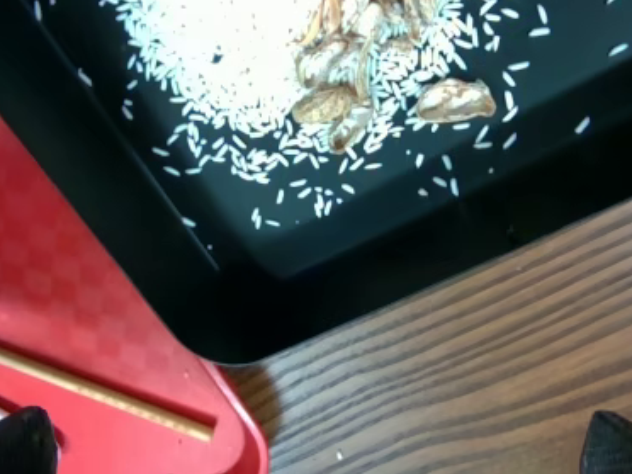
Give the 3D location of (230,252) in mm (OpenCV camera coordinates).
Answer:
(-37, 7, 238)

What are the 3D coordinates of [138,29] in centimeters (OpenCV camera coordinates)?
(-6.5, -7.6, 20.2)

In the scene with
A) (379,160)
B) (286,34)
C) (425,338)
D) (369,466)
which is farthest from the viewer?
(369,466)

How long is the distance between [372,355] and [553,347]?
0.262 feet

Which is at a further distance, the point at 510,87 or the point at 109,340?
the point at 109,340

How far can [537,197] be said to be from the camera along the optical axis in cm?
19.7

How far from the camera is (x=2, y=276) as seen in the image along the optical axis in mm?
257

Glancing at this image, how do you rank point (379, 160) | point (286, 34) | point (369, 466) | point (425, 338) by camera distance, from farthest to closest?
point (369, 466) > point (425, 338) > point (379, 160) > point (286, 34)

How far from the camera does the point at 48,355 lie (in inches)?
10.79

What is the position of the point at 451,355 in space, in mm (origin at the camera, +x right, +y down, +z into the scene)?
(62, 54, 251)

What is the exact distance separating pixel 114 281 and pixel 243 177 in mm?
82

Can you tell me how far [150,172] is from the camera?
226 mm

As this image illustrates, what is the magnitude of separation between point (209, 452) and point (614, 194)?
0.749 feet

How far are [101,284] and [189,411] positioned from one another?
0.080 m

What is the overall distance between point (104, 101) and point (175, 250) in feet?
0.214

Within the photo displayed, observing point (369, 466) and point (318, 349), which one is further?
point (369, 466)

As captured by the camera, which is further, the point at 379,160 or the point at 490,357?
the point at 490,357

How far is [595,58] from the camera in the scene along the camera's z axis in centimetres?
18.9

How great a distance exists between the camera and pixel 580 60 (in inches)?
7.48

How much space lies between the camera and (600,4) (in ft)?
0.596

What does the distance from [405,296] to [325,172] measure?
0.191 feet

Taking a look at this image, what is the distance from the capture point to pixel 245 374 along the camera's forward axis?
0.268 metres

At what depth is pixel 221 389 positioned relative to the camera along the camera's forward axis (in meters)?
0.253
